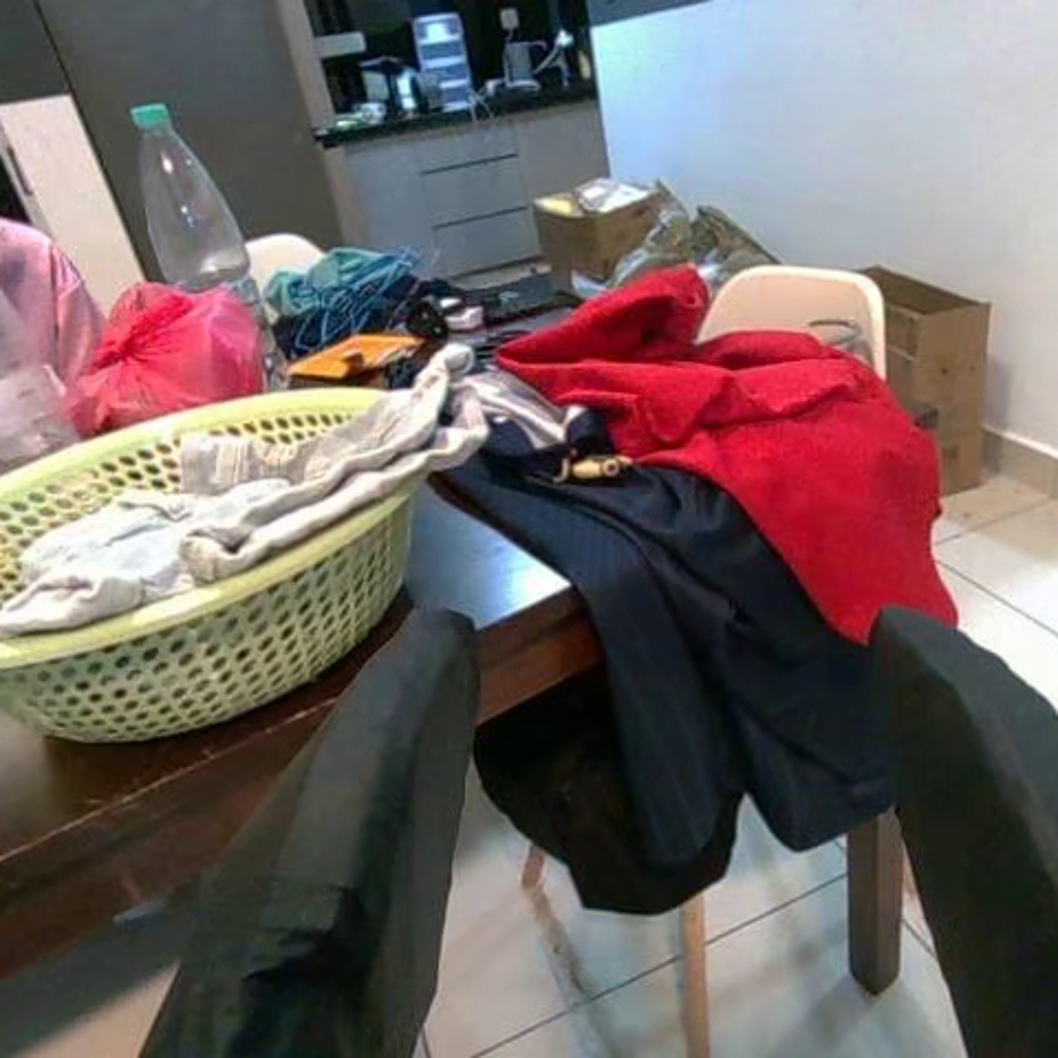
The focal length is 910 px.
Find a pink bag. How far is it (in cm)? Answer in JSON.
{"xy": [177, 351], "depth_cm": 69.8}
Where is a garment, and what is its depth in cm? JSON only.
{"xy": [69, 583], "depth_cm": 36.9}
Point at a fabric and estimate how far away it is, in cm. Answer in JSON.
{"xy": [774, 417], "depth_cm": 57.2}
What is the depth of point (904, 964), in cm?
98.5
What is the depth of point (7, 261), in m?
0.962
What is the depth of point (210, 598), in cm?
36.1
